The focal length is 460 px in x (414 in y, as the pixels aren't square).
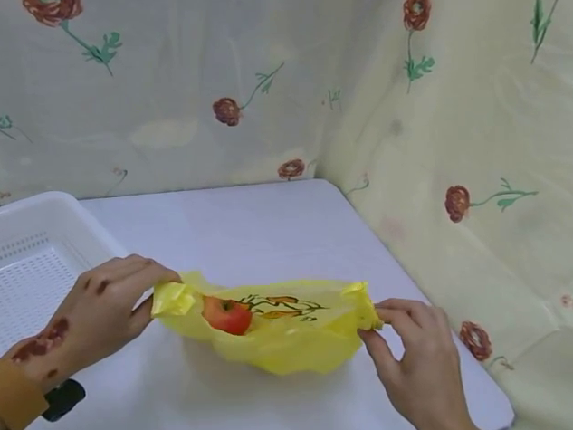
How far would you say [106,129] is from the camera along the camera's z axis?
73.3 cm

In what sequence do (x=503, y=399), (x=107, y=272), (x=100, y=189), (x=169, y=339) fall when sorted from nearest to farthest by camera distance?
1. (x=107, y=272)
2. (x=169, y=339)
3. (x=503, y=399)
4. (x=100, y=189)

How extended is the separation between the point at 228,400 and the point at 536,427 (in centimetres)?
44.8

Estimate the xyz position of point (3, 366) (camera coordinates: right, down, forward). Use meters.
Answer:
(-0.218, 0.131, 0.337)

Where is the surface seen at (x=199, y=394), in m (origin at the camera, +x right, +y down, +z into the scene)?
(-0.116, 0.264, 0.617)

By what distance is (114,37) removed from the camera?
24.18 inches

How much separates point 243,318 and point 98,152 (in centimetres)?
40.0

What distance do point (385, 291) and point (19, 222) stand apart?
0.639m

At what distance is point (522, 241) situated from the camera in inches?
27.49

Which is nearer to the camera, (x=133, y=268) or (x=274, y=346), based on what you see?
(x=133, y=268)

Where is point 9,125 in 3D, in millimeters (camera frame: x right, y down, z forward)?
(-424, -151, 651)

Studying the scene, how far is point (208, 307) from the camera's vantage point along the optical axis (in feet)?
2.131

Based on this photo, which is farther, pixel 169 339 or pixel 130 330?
pixel 169 339

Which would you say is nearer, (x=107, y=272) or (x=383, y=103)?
(x=107, y=272)

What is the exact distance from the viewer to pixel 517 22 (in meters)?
0.624

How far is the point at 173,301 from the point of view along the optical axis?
39.4 cm

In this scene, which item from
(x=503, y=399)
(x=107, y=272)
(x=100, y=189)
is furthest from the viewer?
(x=100, y=189)

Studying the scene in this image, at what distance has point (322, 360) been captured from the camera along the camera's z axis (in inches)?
22.27

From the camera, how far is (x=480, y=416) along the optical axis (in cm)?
72.7

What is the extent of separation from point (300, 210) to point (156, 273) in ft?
1.961

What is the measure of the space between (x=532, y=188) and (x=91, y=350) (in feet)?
1.932

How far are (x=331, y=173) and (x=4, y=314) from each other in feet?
2.352

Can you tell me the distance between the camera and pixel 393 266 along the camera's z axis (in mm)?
926
